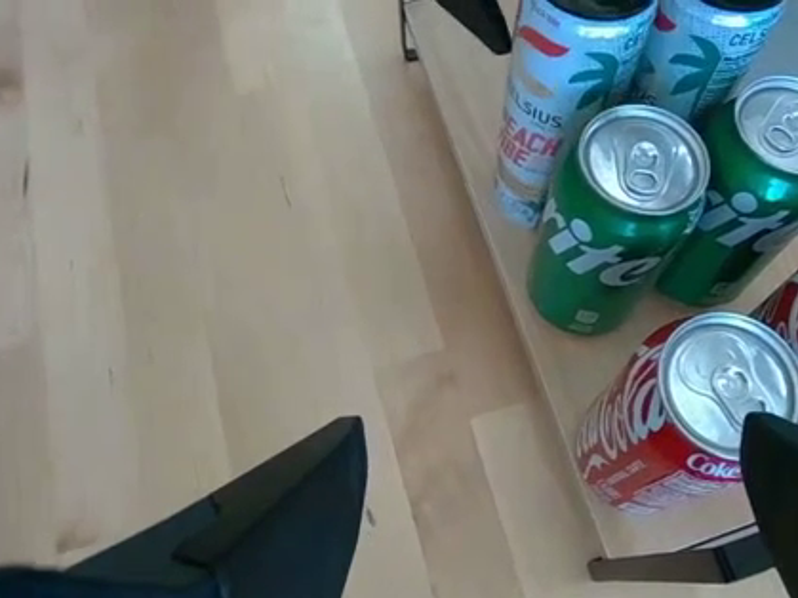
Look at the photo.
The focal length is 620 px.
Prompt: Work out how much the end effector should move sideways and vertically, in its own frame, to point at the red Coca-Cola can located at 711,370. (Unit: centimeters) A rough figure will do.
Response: The gripper should go 7 cm right and 3 cm down.

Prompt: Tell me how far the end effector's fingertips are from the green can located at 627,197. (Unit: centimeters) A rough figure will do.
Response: About 16 cm.

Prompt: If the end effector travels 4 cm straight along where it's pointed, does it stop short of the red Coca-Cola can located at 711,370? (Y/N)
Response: Y.

